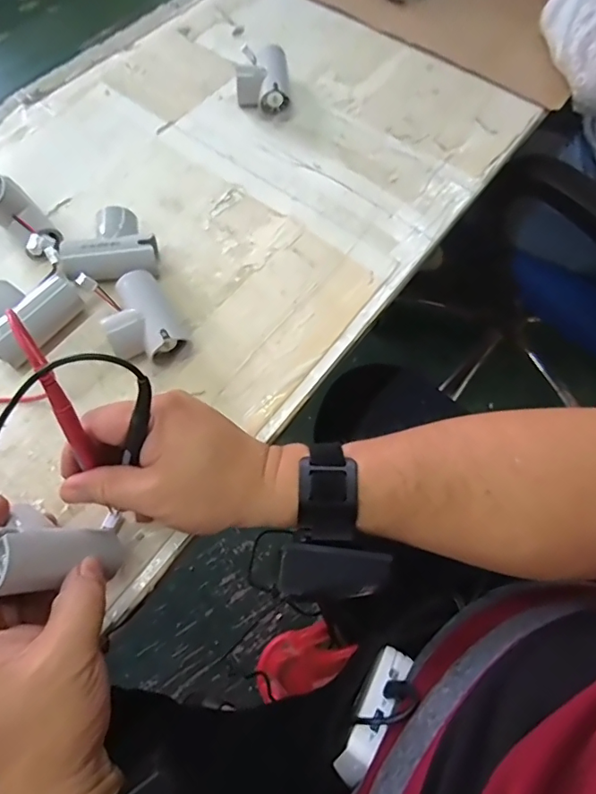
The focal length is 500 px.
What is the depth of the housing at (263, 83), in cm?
51.9
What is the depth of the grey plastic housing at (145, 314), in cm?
39.3
